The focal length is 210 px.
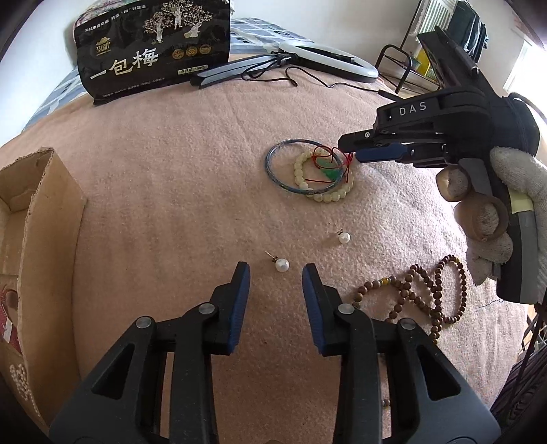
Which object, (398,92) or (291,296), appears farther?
(398,92)

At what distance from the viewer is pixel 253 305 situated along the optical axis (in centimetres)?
12.1

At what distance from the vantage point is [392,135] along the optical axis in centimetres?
14.1

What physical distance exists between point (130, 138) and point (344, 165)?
229 millimetres

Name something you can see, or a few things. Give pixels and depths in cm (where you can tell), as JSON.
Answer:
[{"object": "cardboard box", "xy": [41, 218]}, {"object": "green pendant", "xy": [330, 167], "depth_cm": 19.3}, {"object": "wooden bead necklace", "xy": [420, 293]}, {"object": "blue bangle", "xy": [274, 162]}, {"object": "black snack bag", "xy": [154, 51]}, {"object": "pearl earring", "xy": [282, 264], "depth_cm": 13.4}]

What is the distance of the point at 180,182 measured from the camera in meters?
0.16

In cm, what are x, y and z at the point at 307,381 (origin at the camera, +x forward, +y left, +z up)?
(9.9, -2.0, -10.2)

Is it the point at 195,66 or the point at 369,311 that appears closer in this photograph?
the point at 369,311

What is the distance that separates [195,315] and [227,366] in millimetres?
57

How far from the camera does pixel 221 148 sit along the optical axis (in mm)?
186

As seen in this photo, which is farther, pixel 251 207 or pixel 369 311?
pixel 251 207

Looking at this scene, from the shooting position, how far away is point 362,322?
0.07 metres

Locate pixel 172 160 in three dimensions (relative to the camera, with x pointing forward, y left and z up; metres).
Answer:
(0.171, 0.092, 0.050)

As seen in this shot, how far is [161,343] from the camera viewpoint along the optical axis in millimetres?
62

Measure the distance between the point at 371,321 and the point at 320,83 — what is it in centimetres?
36.4

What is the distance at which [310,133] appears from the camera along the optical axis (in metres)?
0.22

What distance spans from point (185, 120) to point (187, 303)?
0.19 m

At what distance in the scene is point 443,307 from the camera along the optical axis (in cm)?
13.4
